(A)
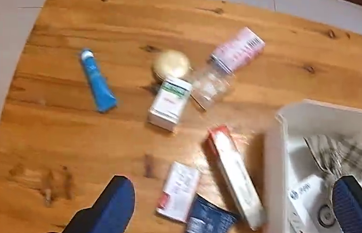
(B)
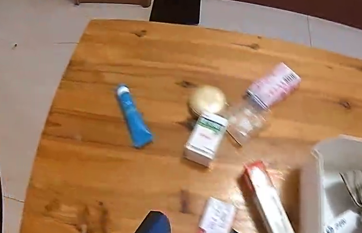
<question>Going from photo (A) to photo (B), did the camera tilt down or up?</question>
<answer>up</answer>
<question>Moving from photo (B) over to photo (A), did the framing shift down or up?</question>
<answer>down</answer>
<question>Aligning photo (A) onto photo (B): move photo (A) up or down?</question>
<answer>down</answer>
